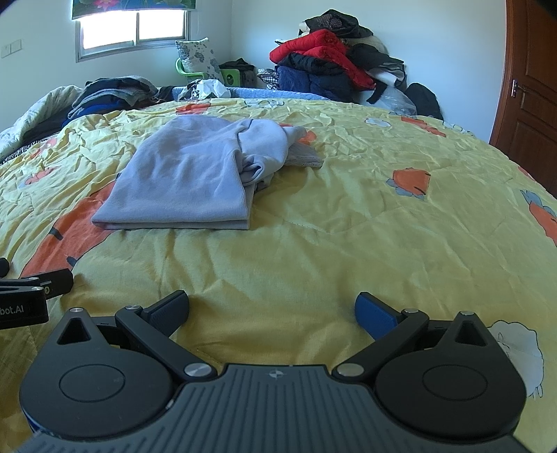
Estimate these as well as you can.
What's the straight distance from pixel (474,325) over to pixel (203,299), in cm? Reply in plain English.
The segment joining pixel (474,325) and pixel (203,299) has a length of 13.6 cm.
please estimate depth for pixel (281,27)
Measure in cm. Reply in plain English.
The camera is separated from pixel (281,27) by 185.7 cm.
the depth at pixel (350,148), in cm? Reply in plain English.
The range from the camera to pixel (350,148) is 34.7 cm.
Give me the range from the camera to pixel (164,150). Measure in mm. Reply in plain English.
The estimated depth of pixel (164,150) from the camera is 256 mm.
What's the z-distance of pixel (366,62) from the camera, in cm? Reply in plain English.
Along the camera's viewing axis, pixel (366,62) is 130.0 cm out.
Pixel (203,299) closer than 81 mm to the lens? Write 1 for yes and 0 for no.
0
